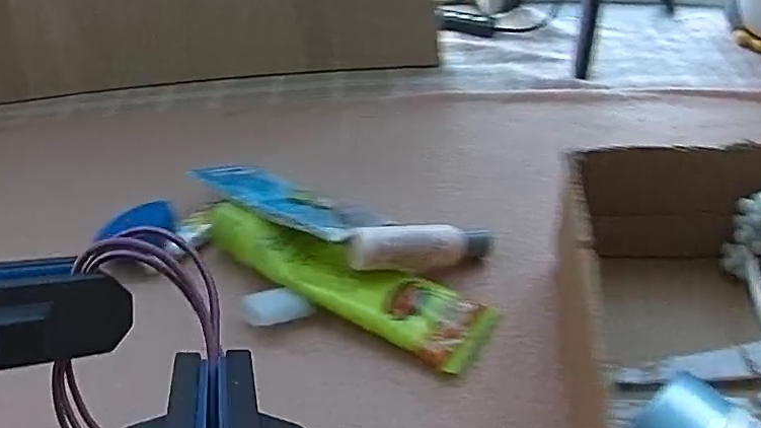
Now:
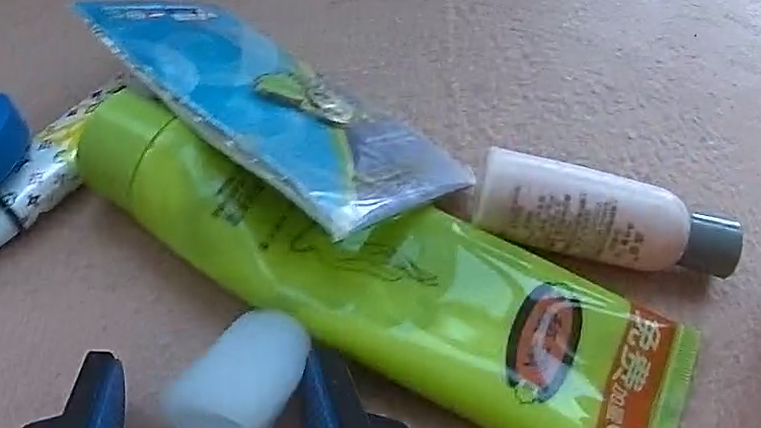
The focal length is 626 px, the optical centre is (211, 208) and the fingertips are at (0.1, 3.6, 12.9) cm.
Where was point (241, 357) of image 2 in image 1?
[268, 298]
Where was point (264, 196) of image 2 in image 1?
[288, 238]
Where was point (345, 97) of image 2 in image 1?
[329, 197]
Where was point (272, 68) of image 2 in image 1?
[294, 190]
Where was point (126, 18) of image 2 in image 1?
[216, 176]
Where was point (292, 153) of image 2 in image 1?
[307, 218]
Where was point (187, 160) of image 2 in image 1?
[255, 227]
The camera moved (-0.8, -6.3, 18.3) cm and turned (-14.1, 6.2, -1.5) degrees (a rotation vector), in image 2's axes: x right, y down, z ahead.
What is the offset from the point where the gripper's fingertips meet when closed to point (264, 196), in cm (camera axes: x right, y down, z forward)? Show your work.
Same point in image 1: (288, 238)
Lens distortion: small
With the camera's turn undone = (288, 238) rotated by (14.1, -6.2, 1.5) degrees = (222, 84)
Shift in y = 84 − 196 = -112 px
Pixels from centre = 84 − 208 = -124 px
Depth = (focal length × move down − pixels from centre × move ahead) / shift = (626 × (-6.3) − (-124) × 18.3) / (-112) = (-3943.8 − (-2269.2)) / (-112) = -1674.6 / (-112) = 15.0 cm
Right of the camera = (x − centre x) × depth / focal length = (264 − 211) × 15.0 / 626 = 1.3 cm
Down from the camera = (y − centre y) × depth / focal length = (196 − 208) × 15.0 / 626 = -0.3 cm
From the fingertips = (right, down, depth) − fingertips = (1.3, -0.3, 15.0) − (0.1, 3.6, 12.9) = (1.2, -3.9, 2.1) cm
If I closed now, would that point be between the fingertips? no
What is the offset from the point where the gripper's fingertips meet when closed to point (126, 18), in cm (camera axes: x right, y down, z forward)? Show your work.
Same point in image 1: (216, 176)
Lens distortion: too large to triangulate
Depth by eye ≈ 17.6 cm
Right of the camera ≈ -2.5 cm
Down from the camera ≈ -5.6 cm
From the fingertips = (right, down, depth) − fingertips = (-2.5, -5.6, 17.6) − (0.1, 3.6, 12.9) = (-2.6, -9.2, 4.7) cm
If I closed now, would that point be between the fingertips? no
